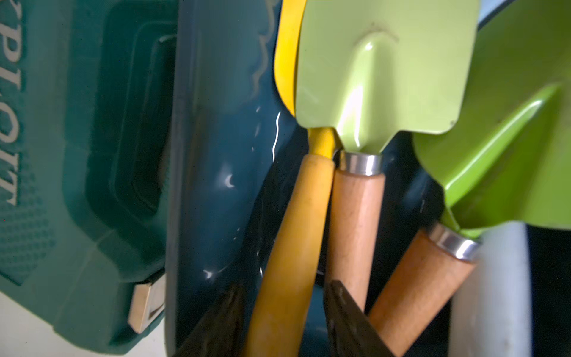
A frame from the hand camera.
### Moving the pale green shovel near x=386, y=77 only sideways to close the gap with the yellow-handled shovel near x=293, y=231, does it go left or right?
left

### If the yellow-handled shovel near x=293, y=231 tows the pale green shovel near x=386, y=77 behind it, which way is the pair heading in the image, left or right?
left

